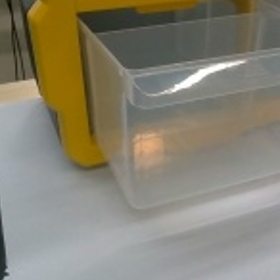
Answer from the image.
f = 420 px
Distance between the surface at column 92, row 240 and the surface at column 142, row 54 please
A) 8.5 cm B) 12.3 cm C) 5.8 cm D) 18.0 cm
B)
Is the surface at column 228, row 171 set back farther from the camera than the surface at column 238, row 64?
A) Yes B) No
A)
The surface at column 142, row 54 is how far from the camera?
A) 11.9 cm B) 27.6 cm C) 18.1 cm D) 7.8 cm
B)
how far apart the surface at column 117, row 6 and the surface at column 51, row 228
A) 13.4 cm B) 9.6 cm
A)
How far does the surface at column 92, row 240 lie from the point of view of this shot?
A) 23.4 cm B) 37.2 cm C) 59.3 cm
A)
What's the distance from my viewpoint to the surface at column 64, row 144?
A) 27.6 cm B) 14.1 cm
A)
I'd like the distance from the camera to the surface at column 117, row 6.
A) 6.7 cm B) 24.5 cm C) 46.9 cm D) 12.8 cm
B)
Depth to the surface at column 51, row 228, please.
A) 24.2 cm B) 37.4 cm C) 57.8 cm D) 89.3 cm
A)
